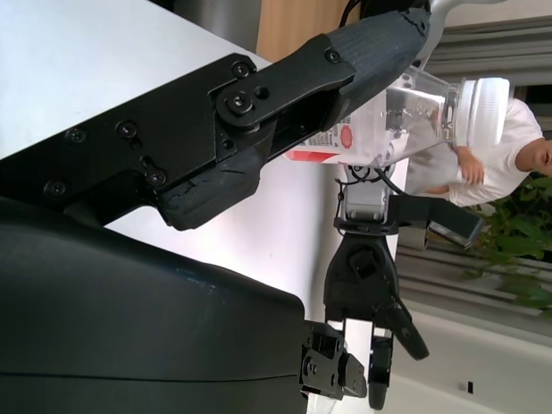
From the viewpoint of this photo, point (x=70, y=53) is 16.7 cm away.
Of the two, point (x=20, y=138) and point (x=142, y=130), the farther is point (x=20, y=138).
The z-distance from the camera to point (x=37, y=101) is 15.7 cm.
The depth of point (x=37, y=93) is 15.7 cm.
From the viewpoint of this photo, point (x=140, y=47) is 19.7 cm away.
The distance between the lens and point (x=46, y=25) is 15.7 cm.
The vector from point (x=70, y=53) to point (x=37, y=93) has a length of 2.6 cm.
